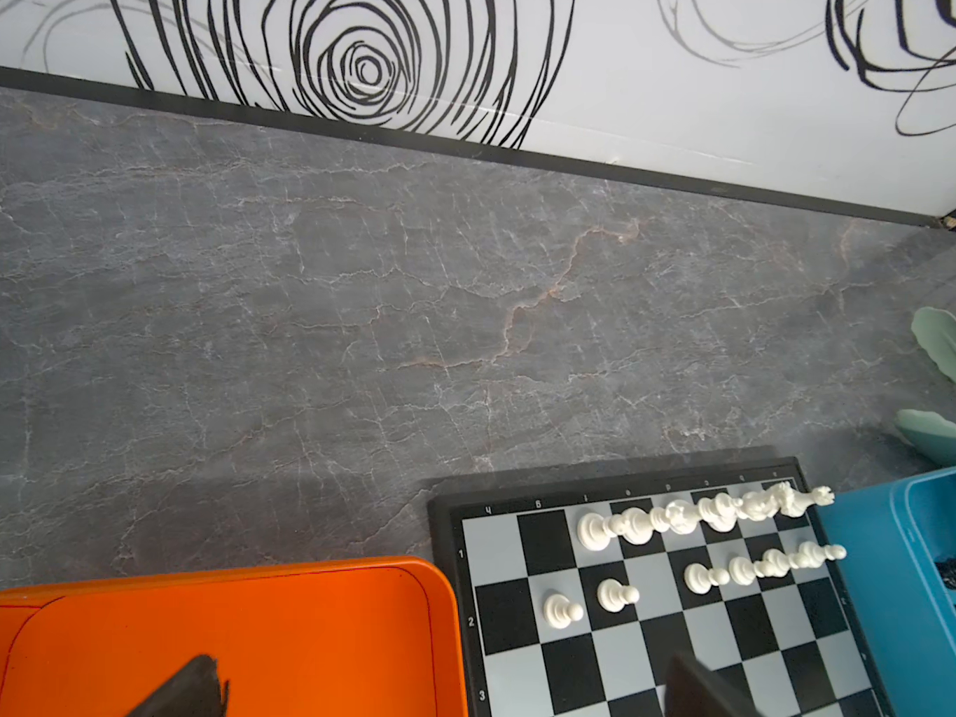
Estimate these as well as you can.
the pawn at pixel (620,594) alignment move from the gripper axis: Right: 0.097 metres / down: 0.111 metres.
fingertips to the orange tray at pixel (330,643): 0.158 metres.
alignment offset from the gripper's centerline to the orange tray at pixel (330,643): Left: 0.054 metres / down: 0.113 metres.
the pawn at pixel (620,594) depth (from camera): 0.255 metres.
